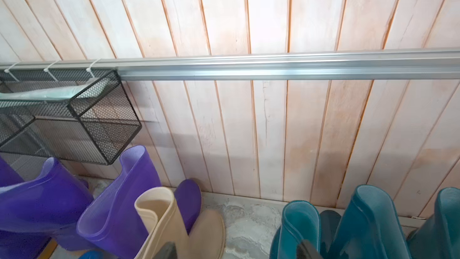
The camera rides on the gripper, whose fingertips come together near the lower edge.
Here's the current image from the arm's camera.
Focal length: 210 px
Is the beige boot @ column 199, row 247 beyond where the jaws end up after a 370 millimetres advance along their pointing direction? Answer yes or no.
No
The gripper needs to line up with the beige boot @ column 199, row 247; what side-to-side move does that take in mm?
86 millimetres to the left
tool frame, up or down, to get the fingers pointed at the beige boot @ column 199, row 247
Down
